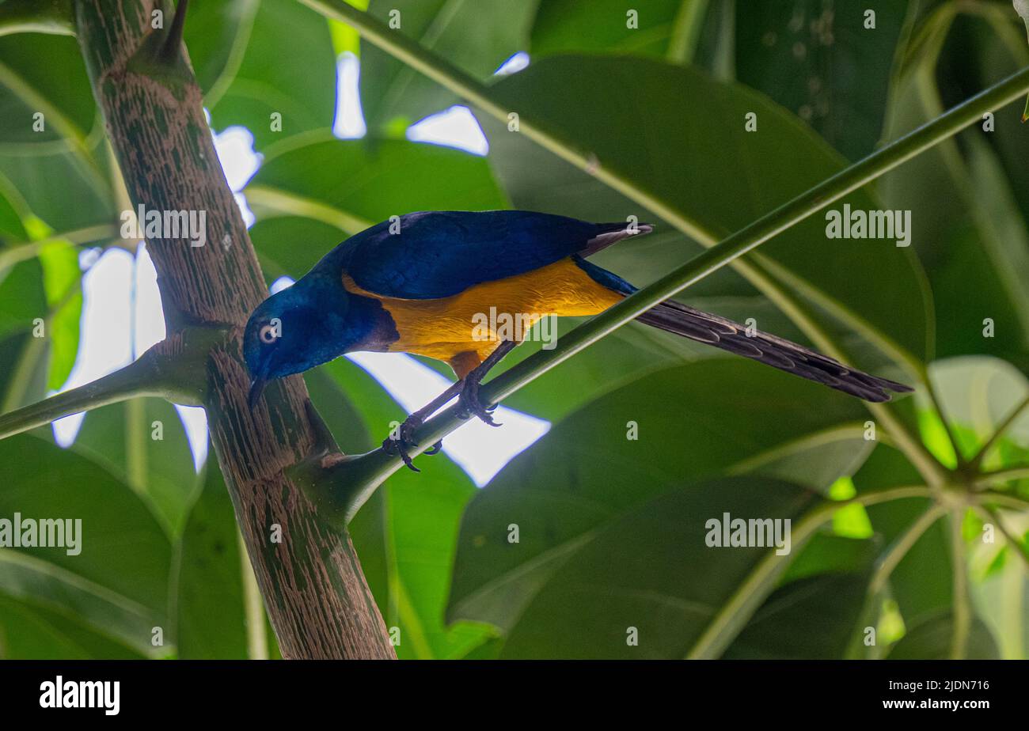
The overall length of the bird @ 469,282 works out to 246 millimeters.
